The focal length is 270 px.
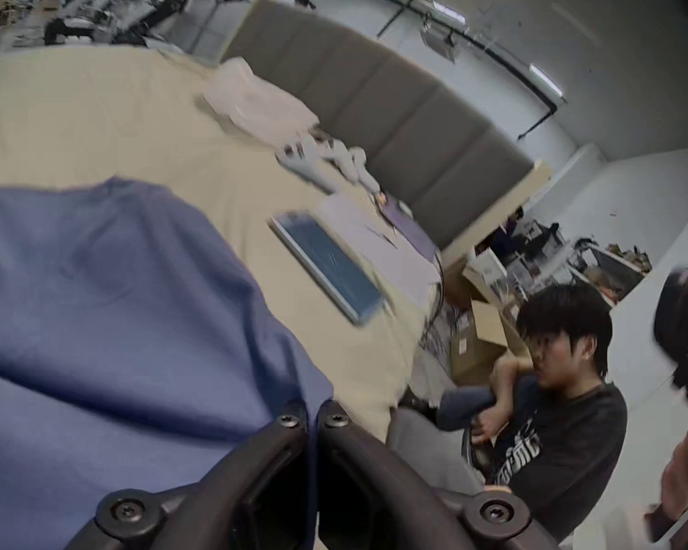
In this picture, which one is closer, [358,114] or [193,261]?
[193,261]

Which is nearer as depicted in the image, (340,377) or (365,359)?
(340,377)

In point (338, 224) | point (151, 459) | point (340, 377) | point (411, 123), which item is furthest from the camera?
point (411, 123)

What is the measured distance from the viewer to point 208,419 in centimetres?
9.9

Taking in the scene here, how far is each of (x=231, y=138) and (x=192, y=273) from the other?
0.971 ft

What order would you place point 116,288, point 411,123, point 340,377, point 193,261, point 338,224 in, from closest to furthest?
point 116,288
point 193,261
point 340,377
point 338,224
point 411,123

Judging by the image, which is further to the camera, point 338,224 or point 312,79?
point 312,79

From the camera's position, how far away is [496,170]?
55.9 centimetres

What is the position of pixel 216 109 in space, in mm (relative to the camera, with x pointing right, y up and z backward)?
(-209, 289, -362)

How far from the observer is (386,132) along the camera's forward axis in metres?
0.636

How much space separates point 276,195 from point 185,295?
209 millimetres

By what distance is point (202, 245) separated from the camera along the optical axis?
14.7 centimetres

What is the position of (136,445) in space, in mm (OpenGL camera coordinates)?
(-89, -75, -75)

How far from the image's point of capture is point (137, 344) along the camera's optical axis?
0.328 feet

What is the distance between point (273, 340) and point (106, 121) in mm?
321

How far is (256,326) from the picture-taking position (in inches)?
5.38

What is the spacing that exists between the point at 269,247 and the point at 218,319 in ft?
0.381

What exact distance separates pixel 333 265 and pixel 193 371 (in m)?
0.188

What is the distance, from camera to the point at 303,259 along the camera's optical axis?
0.825 feet

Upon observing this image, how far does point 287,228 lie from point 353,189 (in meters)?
0.296

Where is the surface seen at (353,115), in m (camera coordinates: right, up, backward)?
(0.035, 0.439, -0.650)

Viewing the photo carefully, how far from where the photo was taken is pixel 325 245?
0.965ft

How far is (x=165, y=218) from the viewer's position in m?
0.144
